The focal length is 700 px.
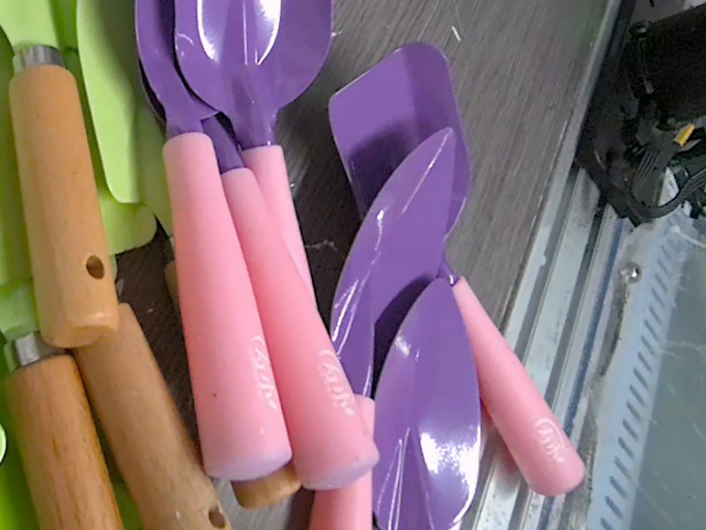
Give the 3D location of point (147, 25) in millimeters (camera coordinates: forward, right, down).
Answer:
(222, -68, -76)

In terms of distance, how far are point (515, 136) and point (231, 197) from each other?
0.730 ft

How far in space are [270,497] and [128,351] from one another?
6.4cm

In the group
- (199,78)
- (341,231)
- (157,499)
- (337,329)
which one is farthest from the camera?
(341,231)

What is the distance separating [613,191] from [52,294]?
0.37 meters

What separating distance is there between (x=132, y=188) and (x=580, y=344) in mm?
283

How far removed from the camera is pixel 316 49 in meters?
0.27

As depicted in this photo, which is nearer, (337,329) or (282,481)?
(282,481)

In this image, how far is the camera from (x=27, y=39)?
19.8 centimetres

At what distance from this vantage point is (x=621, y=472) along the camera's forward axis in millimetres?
433

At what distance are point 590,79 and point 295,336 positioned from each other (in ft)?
1.08

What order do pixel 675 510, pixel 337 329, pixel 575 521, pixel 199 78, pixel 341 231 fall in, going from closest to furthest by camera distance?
pixel 199 78
pixel 337 329
pixel 341 231
pixel 575 521
pixel 675 510

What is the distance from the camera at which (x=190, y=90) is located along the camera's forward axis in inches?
9.34

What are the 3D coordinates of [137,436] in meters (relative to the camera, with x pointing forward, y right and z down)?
(0.186, -0.059, 0.044)

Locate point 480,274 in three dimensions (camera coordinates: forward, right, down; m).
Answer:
(0.373, 0.056, 0.003)

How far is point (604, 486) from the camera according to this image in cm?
42.0

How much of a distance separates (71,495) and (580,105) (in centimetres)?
38.3

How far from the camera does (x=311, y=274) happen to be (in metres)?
0.29

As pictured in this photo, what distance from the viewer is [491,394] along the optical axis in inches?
13.53

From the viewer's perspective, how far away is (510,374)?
13.50 inches

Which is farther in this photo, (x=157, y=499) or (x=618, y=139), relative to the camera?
(x=618, y=139)

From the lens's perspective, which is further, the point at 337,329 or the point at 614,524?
the point at 614,524

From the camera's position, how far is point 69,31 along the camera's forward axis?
0.699 ft
